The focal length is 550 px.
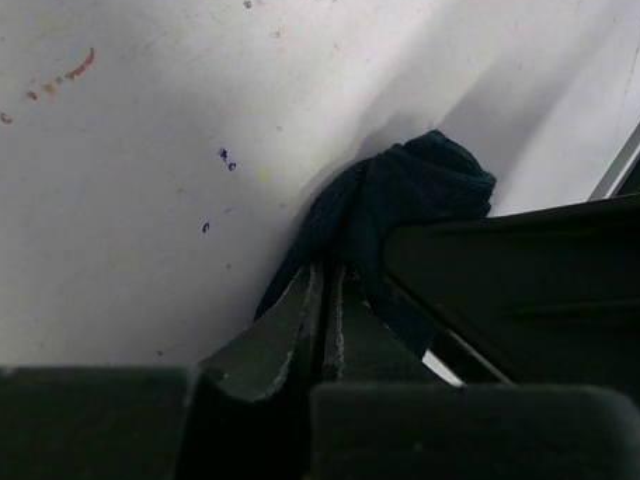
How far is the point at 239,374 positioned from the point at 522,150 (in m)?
0.18

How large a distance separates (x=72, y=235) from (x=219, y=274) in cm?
3.7

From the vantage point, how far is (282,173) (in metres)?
0.14

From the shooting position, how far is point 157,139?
11.0 cm

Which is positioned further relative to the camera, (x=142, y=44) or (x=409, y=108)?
(x=409, y=108)

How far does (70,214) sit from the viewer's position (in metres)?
0.10

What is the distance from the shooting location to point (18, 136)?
93 mm

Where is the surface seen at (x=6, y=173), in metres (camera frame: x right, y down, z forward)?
(-0.052, -0.011, 0.094)

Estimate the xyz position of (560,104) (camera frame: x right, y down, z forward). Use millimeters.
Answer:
(105, -59, 230)

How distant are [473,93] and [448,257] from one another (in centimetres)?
7.4

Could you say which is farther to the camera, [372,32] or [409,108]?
[409,108]

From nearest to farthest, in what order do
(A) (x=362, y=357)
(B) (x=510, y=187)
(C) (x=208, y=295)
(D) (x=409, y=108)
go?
(A) (x=362, y=357) < (C) (x=208, y=295) < (D) (x=409, y=108) < (B) (x=510, y=187)

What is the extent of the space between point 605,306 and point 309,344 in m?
0.07

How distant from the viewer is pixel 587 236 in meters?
0.13

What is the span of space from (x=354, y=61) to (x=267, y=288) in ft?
0.21

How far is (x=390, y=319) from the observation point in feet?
0.50

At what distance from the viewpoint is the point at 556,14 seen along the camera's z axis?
20.1cm

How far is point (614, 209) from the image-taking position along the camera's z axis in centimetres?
11.9

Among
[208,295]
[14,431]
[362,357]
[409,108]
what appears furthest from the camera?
[409,108]

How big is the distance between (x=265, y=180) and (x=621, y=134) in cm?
25.2

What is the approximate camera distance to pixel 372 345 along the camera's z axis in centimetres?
9.0

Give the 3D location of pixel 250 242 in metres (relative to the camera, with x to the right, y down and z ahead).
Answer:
(-0.017, 0.000, 0.136)

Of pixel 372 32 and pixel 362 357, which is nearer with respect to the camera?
pixel 362 357
